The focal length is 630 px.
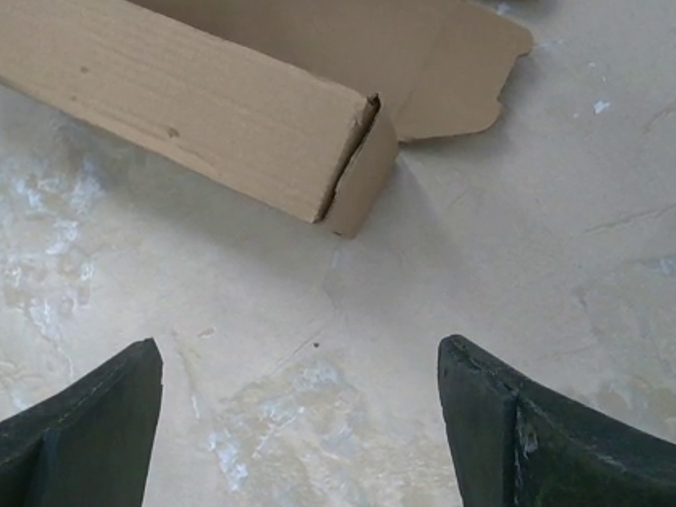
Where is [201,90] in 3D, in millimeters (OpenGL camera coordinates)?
(-50, 60, -233)

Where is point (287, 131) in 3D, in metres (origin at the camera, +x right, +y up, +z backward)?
(-0.018, 0.044, -0.228)

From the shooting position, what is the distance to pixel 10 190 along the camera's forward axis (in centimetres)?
33.2

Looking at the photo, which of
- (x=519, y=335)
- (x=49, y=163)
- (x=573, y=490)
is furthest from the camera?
(x=49, y=163)

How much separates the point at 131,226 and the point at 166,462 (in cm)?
12.1

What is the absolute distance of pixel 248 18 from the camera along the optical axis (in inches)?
13.56

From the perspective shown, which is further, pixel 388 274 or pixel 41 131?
pixel 41 131

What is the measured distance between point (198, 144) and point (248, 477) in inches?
6.30

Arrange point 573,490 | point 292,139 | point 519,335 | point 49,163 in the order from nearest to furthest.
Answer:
1. point 573,490
2. point 292,139
3. point 519,335
4. point 49,163

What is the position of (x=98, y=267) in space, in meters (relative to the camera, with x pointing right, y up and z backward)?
(-0.124, -0.008, -0.321)

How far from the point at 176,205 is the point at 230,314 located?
0.213 ft

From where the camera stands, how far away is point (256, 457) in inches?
11.69

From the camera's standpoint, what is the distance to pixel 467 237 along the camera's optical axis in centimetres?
31.3

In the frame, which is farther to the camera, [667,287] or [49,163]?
[49,163]

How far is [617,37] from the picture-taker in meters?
0.330

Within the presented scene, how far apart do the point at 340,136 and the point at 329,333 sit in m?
0.116

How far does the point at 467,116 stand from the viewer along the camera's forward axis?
326 millimetres

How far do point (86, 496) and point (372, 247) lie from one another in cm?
23.0

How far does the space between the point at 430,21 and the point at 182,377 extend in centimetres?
22.3

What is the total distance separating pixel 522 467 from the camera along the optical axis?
0.092 meters

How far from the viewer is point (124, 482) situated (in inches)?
4.53

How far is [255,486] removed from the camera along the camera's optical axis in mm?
294
